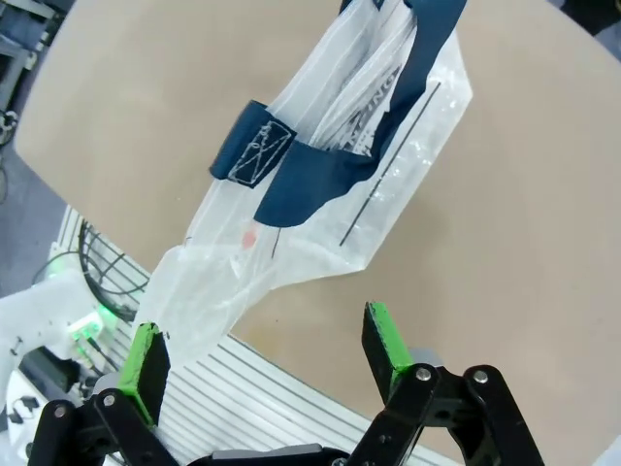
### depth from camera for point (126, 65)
Approx. 0.469 m.

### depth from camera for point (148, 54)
Approx. 0.456 m.

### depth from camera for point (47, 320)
Approx. 0.547 m.

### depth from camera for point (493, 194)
Approx. 0.359 m.

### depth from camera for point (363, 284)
Approx. 0.410 m.

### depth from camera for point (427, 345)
Approx. 0.397 m.

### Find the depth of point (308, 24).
Approx. 0.391 m.

